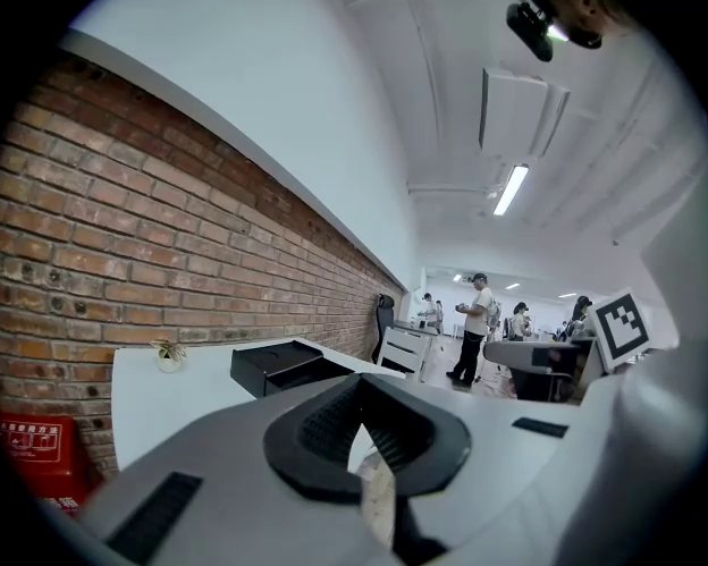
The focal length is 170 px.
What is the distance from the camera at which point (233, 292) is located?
56.1 centimetres

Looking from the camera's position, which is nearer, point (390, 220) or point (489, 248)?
point (390, 220)

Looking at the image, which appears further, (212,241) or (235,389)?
(212,241)

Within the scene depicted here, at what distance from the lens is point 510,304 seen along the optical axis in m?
4.380

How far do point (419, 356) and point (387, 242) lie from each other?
1.125 metres

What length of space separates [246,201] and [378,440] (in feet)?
2.469

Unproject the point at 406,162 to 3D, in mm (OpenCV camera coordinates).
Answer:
(756, -1746, 2127)

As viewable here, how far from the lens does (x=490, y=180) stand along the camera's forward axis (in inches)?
76.55

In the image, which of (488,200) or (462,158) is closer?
(462,158)

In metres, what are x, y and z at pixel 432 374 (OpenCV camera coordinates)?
(1.432, 1.672, 2.717)

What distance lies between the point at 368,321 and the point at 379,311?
0.181m

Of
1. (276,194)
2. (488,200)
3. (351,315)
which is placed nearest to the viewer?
(276,194)

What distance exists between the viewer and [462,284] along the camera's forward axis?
14.858 ft

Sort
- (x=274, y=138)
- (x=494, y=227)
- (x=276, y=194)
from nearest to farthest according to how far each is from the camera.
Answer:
(x=274, y=138) → (x=276, y=194) → (x=494, y=227)

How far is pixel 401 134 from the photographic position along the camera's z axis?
171.4 centimetres

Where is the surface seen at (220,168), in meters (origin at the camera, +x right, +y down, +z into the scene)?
(-0.453, -0.392, 0.434)

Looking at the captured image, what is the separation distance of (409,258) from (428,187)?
1192 mm

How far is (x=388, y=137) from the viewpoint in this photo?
1.388 metres

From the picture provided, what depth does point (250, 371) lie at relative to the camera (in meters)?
0.335

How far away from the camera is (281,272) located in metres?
0.768

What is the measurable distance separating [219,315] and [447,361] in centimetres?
440.6

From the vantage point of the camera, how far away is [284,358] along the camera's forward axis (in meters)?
0.434

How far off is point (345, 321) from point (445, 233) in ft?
10.367
